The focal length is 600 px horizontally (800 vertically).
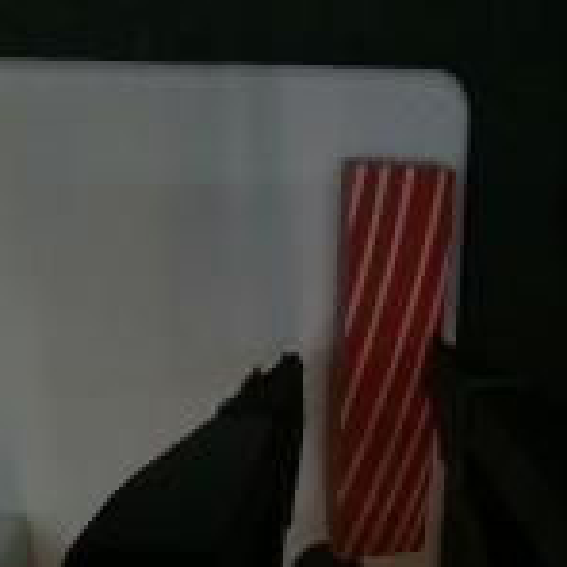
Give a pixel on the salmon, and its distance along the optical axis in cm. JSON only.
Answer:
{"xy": [392, 346], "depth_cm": 15.1}

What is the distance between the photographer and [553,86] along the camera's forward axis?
15.1cm

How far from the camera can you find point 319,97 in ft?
0.502

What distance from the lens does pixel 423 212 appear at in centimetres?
14.6

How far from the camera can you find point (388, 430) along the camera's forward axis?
0.154m

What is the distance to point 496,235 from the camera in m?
0.159

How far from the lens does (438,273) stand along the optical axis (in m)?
0.147

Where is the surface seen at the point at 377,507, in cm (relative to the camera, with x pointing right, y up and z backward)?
(2.5, -4.5, -15.8)

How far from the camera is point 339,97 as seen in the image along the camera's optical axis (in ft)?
0.498

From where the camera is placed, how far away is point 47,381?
171mm

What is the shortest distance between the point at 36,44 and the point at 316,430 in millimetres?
104

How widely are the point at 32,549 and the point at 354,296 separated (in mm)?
111

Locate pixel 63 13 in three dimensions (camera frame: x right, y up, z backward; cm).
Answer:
(-5.5, 5.1, -15.6)

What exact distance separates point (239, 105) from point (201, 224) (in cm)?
2.5

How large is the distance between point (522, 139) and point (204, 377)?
0.098 m
